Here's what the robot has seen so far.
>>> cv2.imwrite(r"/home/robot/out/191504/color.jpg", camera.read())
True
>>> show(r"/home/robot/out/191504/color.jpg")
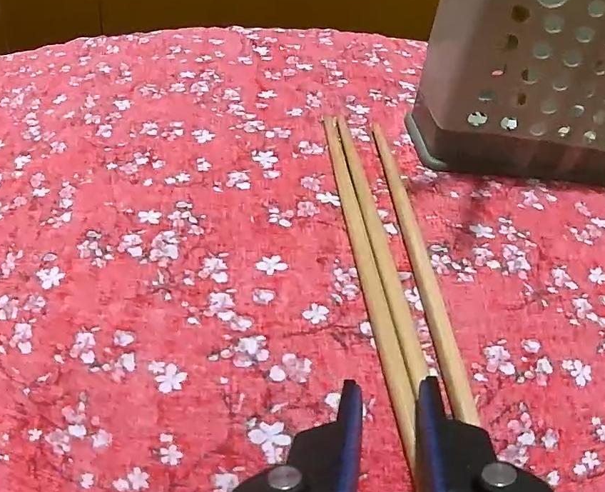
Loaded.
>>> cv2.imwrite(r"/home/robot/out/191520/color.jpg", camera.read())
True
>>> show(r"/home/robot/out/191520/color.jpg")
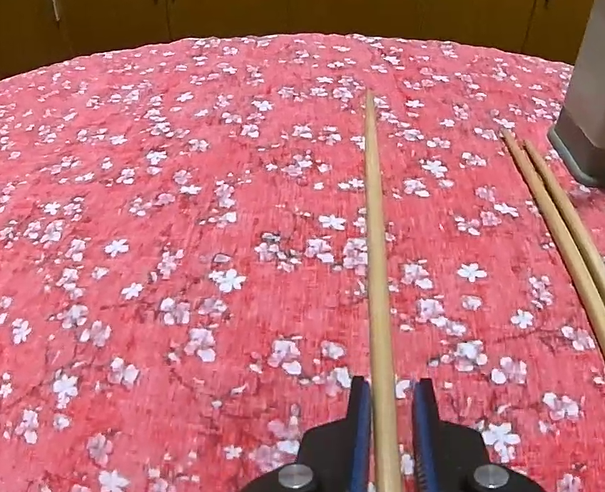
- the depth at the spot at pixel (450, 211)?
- 180 millimeters
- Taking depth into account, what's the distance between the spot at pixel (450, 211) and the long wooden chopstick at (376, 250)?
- 43 millimeters
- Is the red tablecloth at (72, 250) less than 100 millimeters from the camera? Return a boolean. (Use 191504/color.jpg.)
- false
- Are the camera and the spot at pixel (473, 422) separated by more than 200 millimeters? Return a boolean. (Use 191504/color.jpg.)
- false
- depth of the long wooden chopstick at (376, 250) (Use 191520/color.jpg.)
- 162 millimeters
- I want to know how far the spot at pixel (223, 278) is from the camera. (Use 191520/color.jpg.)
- 160 millimeters
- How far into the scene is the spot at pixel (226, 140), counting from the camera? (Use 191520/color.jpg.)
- 227 millimeters
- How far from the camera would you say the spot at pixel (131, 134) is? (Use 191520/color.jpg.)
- 242 millimeters
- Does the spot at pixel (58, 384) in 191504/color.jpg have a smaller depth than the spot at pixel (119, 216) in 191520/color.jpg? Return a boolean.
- true
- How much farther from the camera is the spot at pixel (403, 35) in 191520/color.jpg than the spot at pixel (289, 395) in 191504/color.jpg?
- 1092 millimeters
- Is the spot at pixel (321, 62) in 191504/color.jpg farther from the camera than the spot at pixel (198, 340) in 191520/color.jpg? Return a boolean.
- true
